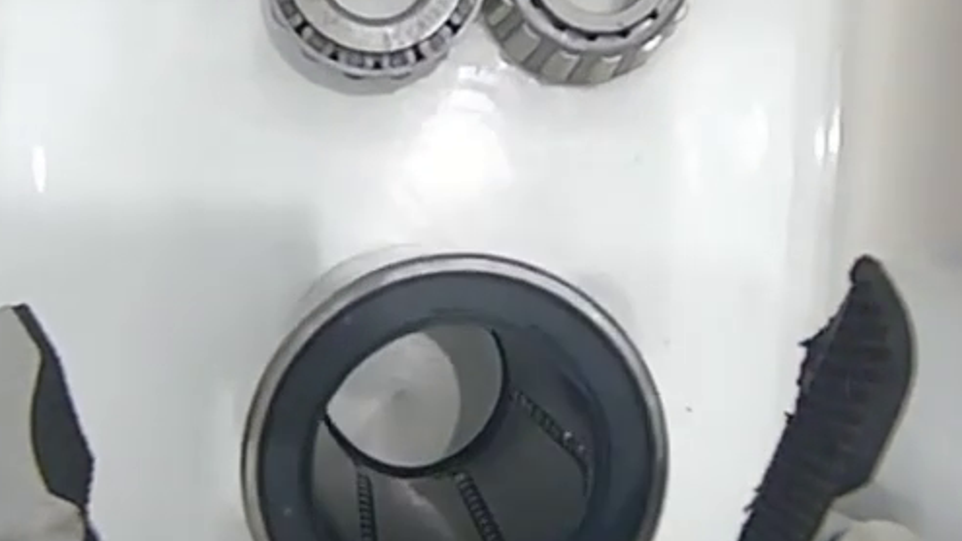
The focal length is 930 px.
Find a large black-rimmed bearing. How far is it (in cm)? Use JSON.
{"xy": [570, 514], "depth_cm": 11.9}
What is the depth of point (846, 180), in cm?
17.7
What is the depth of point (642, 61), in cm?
17.0
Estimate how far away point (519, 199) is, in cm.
17.6
